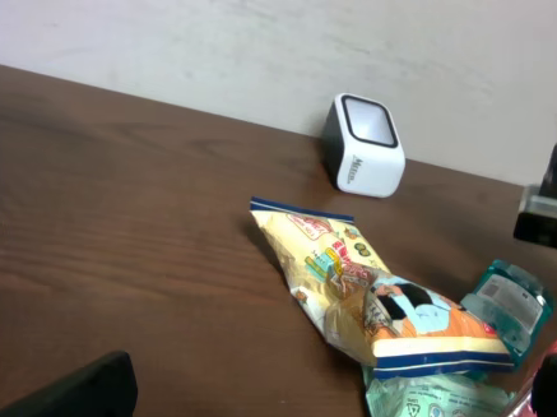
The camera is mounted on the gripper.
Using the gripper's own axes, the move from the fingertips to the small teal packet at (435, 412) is 2.6 inches to the right, 5.7 inches down and 4.4 inches forward.
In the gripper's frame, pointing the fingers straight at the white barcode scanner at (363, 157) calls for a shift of 1.5 inches to the right and 2.6 inches down.
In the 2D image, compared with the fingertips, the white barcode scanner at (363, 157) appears higher.
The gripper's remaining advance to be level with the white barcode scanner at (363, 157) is 16.0 inches.
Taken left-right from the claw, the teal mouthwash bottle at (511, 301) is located 6.5 inches to the right.
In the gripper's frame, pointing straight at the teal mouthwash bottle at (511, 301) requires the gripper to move down.
